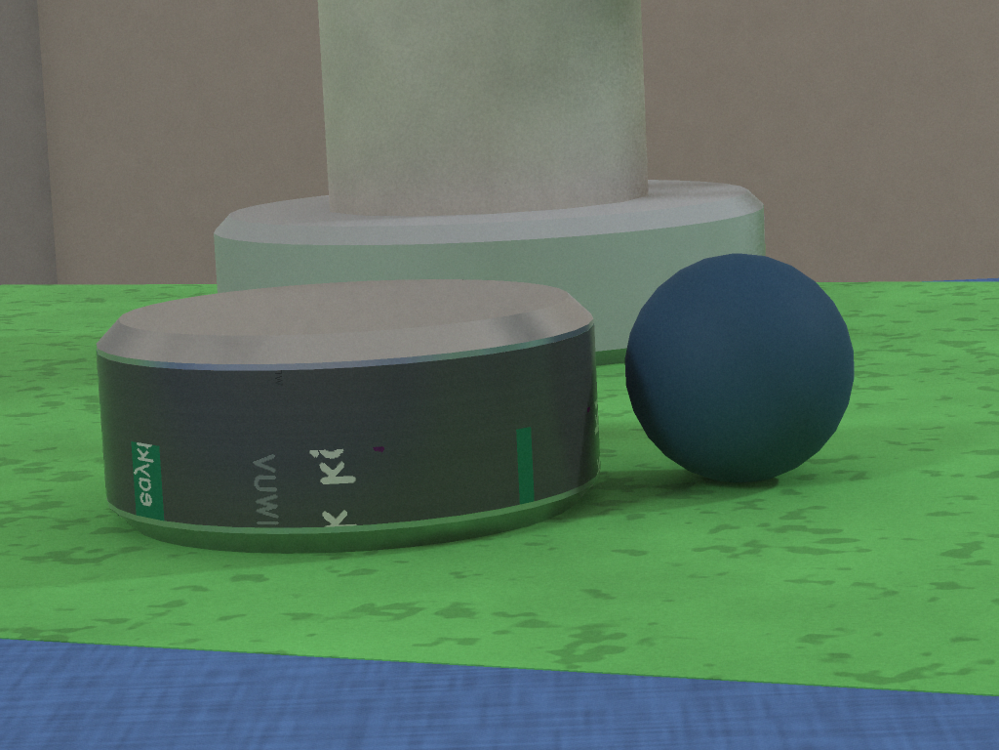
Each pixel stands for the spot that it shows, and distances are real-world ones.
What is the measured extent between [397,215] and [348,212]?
1.8 cm

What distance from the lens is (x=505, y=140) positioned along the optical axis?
24.66 inches

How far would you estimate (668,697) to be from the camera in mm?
323

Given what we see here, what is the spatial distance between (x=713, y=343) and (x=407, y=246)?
0.573 feet

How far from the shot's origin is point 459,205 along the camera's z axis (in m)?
0.629

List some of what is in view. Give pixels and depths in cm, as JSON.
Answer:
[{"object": "ball", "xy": [739, 367], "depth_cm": 43.8}]

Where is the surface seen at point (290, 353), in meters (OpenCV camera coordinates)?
(-0.033, -0.003, 0.410)

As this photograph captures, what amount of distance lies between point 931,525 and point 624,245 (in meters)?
0.204

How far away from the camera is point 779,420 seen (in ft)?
1.447

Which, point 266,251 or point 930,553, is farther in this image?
point 266,251

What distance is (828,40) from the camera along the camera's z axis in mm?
3905

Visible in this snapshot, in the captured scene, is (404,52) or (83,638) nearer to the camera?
(83,638)

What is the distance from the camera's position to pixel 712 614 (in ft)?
1.193

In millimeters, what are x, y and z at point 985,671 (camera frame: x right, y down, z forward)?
(61, 37, 327)

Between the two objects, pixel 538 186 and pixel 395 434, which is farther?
pixel 538 186

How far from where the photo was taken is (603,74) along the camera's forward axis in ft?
2.090

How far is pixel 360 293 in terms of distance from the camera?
467 mm

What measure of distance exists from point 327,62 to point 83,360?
98mm
